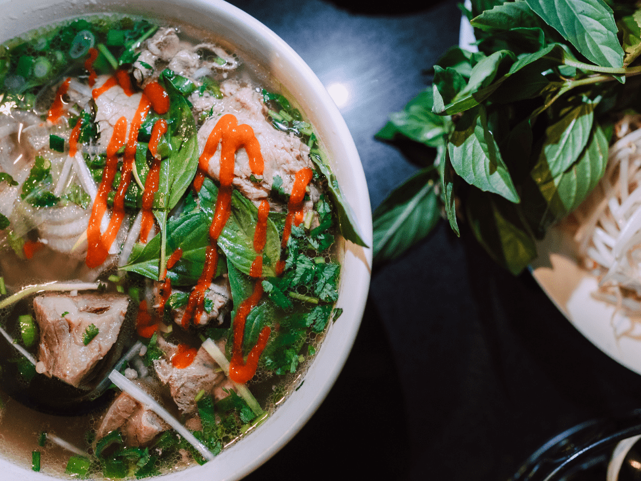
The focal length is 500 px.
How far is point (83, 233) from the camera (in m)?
0.19
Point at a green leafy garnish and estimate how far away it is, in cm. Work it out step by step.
Position in the image: (39, 185)
Edge pixels: (39, 155), (39, 206)
Apparent span = 206 − 155 = 51 px
Real span ≈ 2.0 cm
Depth = focal length × real span / apparent span = 500 × 2.0 / 51 = 19.6 cm
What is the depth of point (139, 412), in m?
0.19
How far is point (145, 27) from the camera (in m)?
0.19
